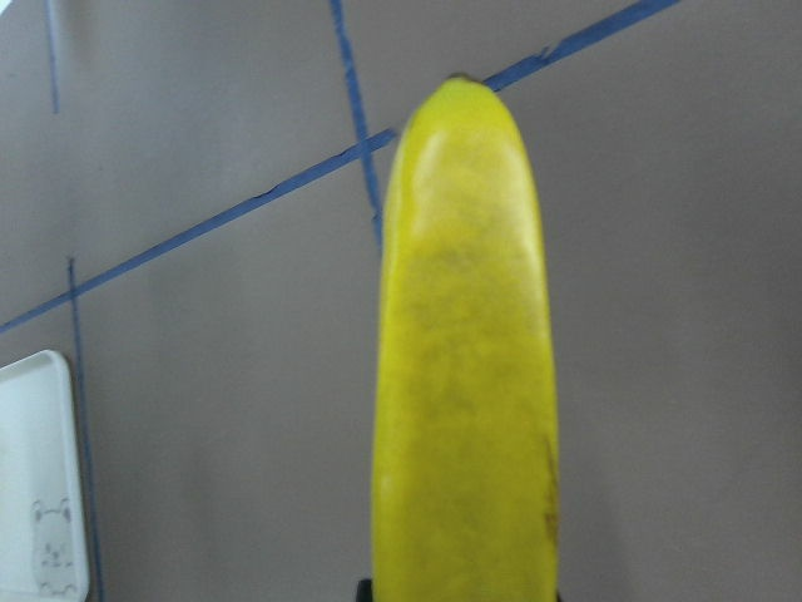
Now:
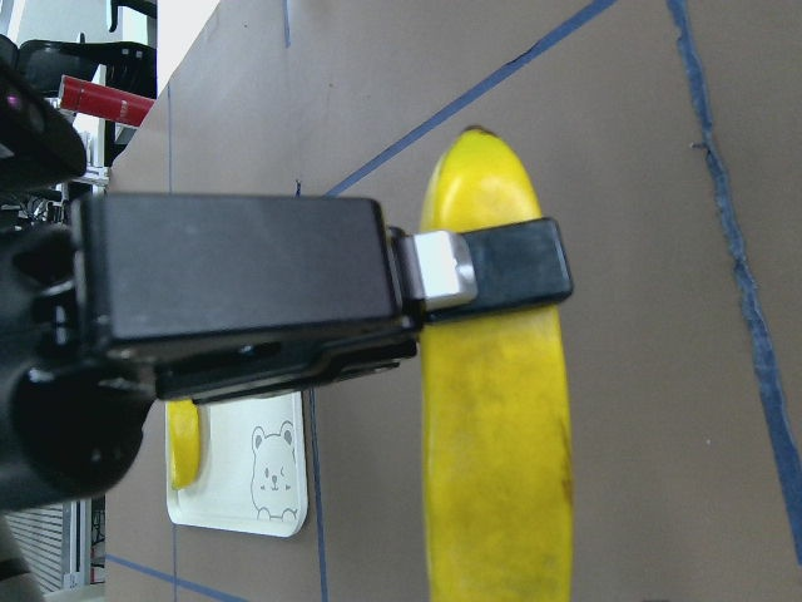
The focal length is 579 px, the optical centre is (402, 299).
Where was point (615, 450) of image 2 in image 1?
[334, 543]
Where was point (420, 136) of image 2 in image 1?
[183, 242]
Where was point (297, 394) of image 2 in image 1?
[76, 475]
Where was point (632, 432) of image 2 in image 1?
[344, 529]
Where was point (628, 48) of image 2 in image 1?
[341, 213]
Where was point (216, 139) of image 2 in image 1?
out of view
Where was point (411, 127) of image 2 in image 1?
[175, 232]
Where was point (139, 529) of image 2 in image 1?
out of view
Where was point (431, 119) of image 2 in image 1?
[192, 230]
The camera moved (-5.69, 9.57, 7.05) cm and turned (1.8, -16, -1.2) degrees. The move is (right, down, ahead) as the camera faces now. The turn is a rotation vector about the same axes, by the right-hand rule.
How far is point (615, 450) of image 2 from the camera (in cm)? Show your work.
Match in image 1: (334, 543)
Lens distortion: small
Corrected for the turn = (334, 543) rotated by (-1.8, 16, 1.2) degrees = (492, 566)
Shift in x = 492 - 615 = -123 px
Pixels from centre = 492 - 402 = 90 px
Depth = (focal length * move right - pixels from centre * move ahead) / shift = (579 * (-5.69) - 90 * 7.05) / (-123) = (-3294.51 - 634.5) / (-123) = -3929.01 / (-123) = 31.9 cm
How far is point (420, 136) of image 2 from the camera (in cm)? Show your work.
Match in image 1: (183, 242)
Lens distortion: small
Corrected for the turn = (183, 242) rotated by (-1.8, 16, 1.2) degrees = (355, 261)
Shift in y = 261 - 136 = 125 px
Pixels from centre = 261 - 299 = -38 px
Depth = (focal length * move down - pixels from centre * move ahead) / shift = (579 * 9.57 - (-38) * 7.05) / 125 = (5541.03 - (-267.9)) / 125 = 5808.93 / 125 = 46.5 cm
